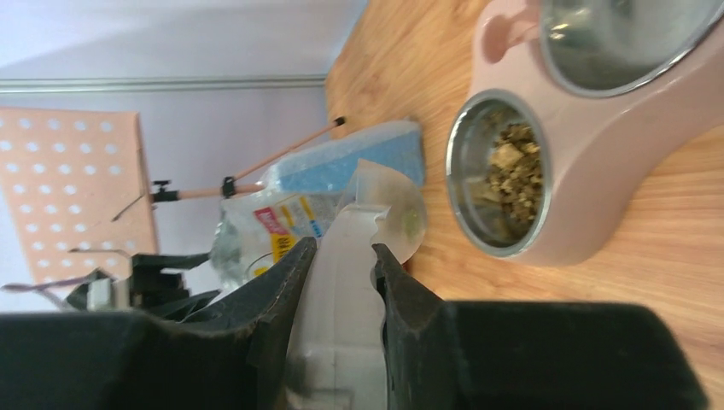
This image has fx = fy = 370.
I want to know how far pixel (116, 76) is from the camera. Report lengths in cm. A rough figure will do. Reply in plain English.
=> 97 cm.
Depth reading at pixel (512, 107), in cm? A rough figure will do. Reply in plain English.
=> 28 cm, roughly.
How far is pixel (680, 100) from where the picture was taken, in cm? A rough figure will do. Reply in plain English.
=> About 17 cm.
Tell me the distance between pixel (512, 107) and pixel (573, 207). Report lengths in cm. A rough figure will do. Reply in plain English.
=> 9 cm
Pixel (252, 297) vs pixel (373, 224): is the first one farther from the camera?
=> No.
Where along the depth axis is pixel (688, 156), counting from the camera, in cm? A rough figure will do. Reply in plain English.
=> About 20 cm from the camera.
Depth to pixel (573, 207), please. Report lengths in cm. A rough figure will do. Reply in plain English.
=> That's 24 cm.
